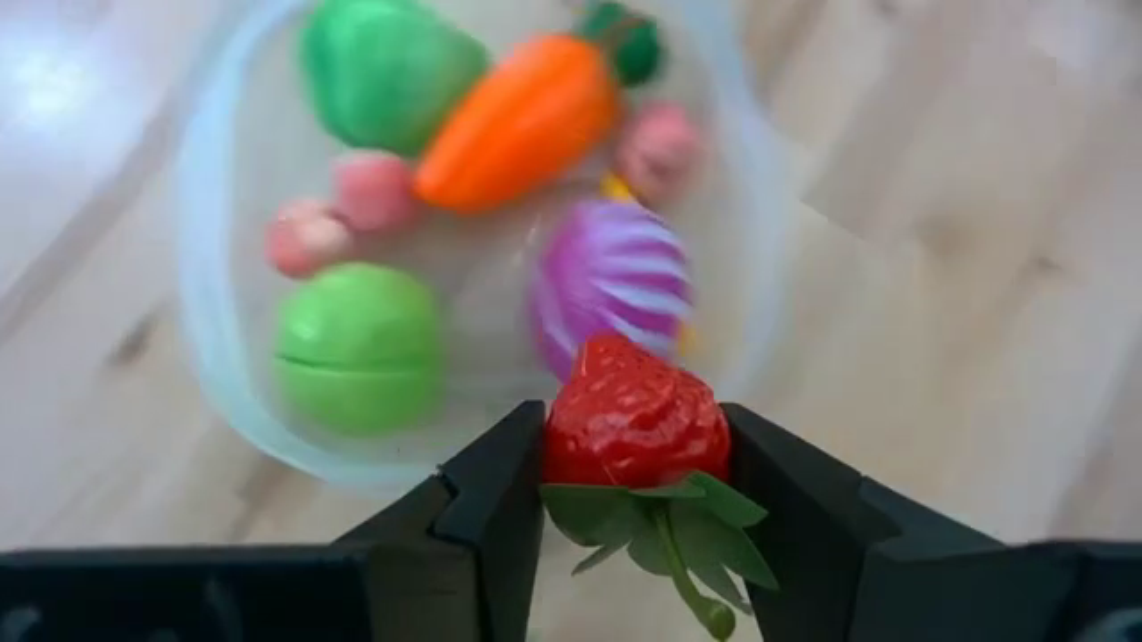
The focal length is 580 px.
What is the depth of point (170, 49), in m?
0.217
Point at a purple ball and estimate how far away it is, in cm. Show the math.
Location: (612, 277)
Edge pixels: (528, 298), (686, 269)
Size in pixels = sqrt((686 - 528)^2 + (298 - 269)^2) = 161 px
True size ≈ 4.6 cm
Depth = focal length * true size / size in pixels = 580 * 4.6 / 161 = 16.6 cm
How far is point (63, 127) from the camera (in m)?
0.204
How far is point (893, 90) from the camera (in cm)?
25.7
